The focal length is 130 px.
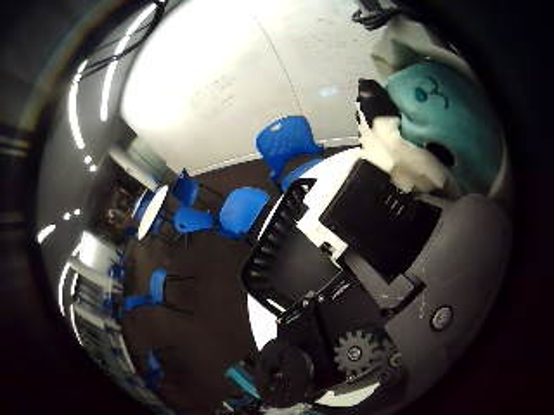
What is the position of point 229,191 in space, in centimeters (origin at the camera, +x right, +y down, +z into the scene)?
(-78.1, -22.4, 212.0)

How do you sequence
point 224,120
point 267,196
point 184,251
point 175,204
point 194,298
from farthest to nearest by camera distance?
point 175,204
point 184,251
point 224,120
point 194,298
point 267,196

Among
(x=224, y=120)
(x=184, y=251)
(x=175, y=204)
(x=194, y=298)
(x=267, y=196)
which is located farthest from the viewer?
(x=175, y=204)

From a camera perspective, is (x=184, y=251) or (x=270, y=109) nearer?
(x=270, y=109)

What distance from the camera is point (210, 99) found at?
137.7cm

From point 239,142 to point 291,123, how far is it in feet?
4.701

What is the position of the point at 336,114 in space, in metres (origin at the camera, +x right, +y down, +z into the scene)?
(0.736, -1.078, 1.276)

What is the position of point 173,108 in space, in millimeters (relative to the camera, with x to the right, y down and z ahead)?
(-1729, -1642, 1484)

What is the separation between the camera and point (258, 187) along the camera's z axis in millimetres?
1852

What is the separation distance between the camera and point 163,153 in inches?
102.60

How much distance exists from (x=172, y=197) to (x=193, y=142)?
6.189 ft

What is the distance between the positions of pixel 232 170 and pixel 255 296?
251.1 cm

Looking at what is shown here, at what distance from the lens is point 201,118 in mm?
1679

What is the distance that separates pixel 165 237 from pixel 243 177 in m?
2.135

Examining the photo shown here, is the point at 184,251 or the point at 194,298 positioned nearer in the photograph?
the point at 194,298

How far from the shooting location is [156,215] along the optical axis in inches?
48.48

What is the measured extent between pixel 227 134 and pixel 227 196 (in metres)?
1.043

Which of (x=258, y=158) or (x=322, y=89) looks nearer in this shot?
(x=322, y=89)

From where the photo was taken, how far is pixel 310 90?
1.110m

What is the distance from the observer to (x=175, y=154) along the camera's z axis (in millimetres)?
2610

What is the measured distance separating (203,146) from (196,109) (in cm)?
80.3

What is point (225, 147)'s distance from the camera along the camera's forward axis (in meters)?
2.198

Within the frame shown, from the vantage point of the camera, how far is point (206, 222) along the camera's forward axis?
2.882 ft
